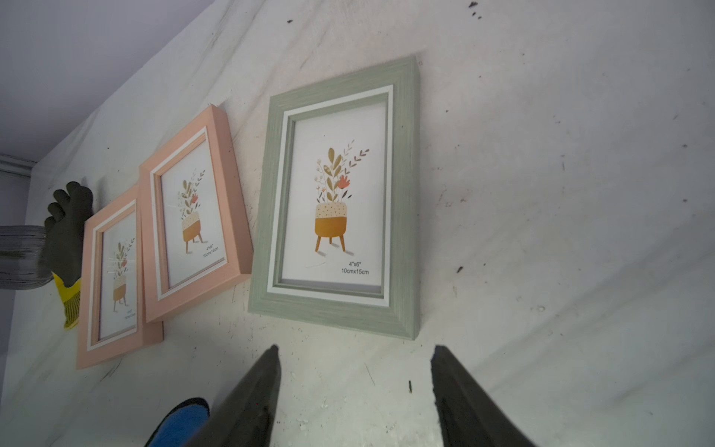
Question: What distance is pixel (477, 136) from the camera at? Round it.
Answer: 18 centimetres from the camera.

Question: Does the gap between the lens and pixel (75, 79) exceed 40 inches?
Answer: no

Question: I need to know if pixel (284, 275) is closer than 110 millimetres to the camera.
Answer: no

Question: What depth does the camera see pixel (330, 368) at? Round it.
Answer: 20 centimetres.

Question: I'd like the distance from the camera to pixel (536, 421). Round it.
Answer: 15 centimetres.

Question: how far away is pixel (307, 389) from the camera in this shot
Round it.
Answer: That's 21 centimetres.

